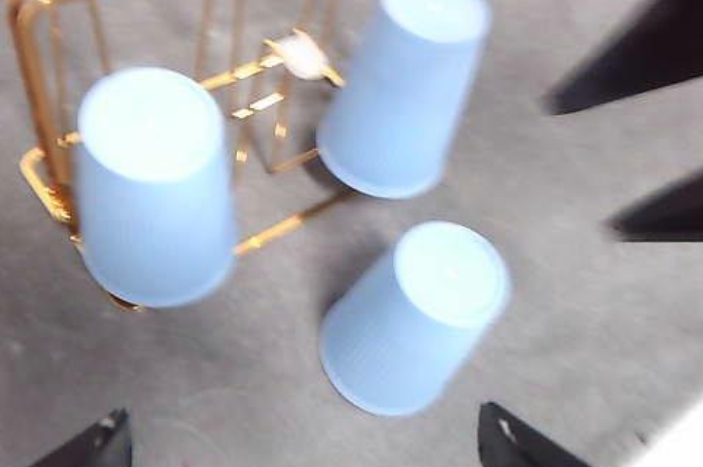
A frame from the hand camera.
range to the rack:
28.1 centimeters
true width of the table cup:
6.8 centimeters
